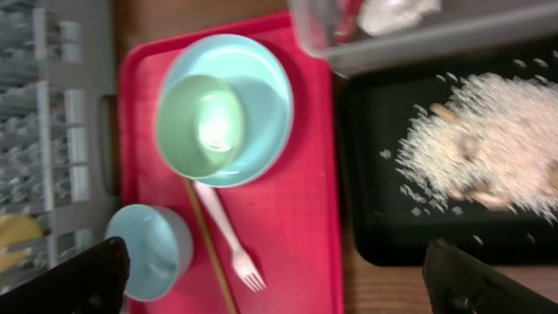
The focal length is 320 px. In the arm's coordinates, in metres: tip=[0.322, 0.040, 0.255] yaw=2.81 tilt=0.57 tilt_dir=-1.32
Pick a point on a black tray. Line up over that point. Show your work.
Black tray: at (380, 96)
Spot straight below the gripper: (357, 179)
Error right in the picture: about 0.023 m
Error up in the picture: about 0.087 m
Picture right, in the arm's axes = (cos(yaw), sin(yaw)) = (cos(2.81), sin(2.81)) = (-0.946, 0.326)
Picture up, in the arm's axes = (-sin(yaw), cos(yaw)) = (-0.326, -0.946)
Move = error right * picture right + error up * picture up = 0.023 * (-0.946, 0.326) + 0.087 * (-0.326, -0.946) = (-0.050, -0.075) m
New position = tip + move = (0.322, 0.040) + (-0.050, -0.075) = (0.272, -0.035) m
Distance to move = sqrt((-0.050)^2 + (-0.075)^2) = 0.090 m
Lined up before moving (within 0.02 m)? 0.090 >= 0.02, so no
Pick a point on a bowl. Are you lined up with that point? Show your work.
Bowl: at (201, 111)
Spot straight below the gripper: (357, 179)
Error right in the picture: about -0.197 m
Error up in the picture: about 0.080 m
Picture right, in the arm's axes = (cos(yaw), sin(yaw)) = (cos(2.81), sin(2.81)) = (-0.946, 0.326)
Picture up, in the arm's axes = (-sin(yaw), cos(yaw)) = (-0.326, -0.946)
Move = error right * picture right + error up * picture up = -0.197 * (-0.946, 0.326) + 0.080 * (-0.326, -0.946) = (0.160, -0.140) m
New position = tip + move = (0.322, 0.040) + (0.160, -0.140) = (0.482, -0.100) m
Distance to move = sqrt(0.160^2 + (-0.140)^2) = 0.213 m
Lined up (within 0.02 m)? 0.213 >= 0.02, so no
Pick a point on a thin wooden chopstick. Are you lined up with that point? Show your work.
Thin wooden chopstick: at (196, 206)
Spot straight below the gripper: (357, 179)
Error right in the picture: about -0.204 m
Error up in the picture: about -0.043 m
Picture right, in the arm's axes = (cos(yaw), sin(yaw)) = (cos(2.81), sin(2.81)) = (-0.946, 0.326)
Picture up, in the arm's axes = (-sin(yaw), cos(yaw)) = (-0.326, -0.946)
Move = error right * picture right + error up * picture up = -0.204 * (-0.946, 0.326) + (-0.043) * (-0.326, -0.946) = (0.207, -0.026) m
New position = tip + move = (0.322, 0.040) + (0.207, -0.026) = (0.529, 0.014) m
Distance to move = sqrt(0.207^2 + (-0.026)^2) = 0.209 m
Lined up (within 0.02 m)? 0.209 >= 0.02, so no
